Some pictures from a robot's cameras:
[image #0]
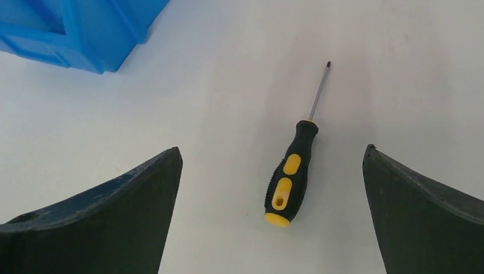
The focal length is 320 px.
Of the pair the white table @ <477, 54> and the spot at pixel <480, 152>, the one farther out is the white table @ <477, 54>.
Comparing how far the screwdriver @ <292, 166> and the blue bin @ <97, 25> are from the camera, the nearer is the screwdriver.
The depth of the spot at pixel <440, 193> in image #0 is 9 centimeters.
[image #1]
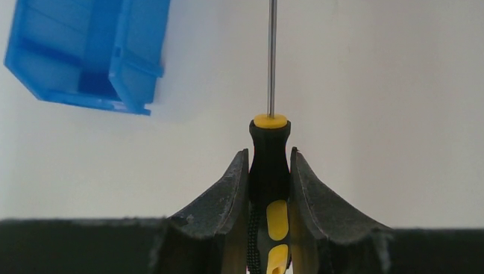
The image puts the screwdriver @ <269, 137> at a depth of 13 centimeters.
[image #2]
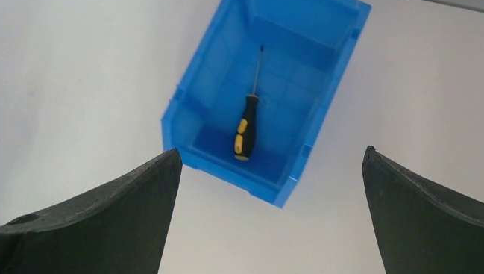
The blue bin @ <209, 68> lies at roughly 37 centimeters from the camera.
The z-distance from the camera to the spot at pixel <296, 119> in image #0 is 27 centimeters.
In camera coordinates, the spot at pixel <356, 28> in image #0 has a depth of 30 centimeters.
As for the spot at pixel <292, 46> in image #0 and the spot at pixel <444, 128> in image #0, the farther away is the spot at pixel <292, 46> in image #0.
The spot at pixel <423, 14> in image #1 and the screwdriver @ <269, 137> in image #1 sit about 40 centimeters from each other.
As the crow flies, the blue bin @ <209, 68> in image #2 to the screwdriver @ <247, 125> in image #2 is 9 centimeters.
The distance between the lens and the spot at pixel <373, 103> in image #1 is 41 centimeters.
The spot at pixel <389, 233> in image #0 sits 11 centimeters from the camera.
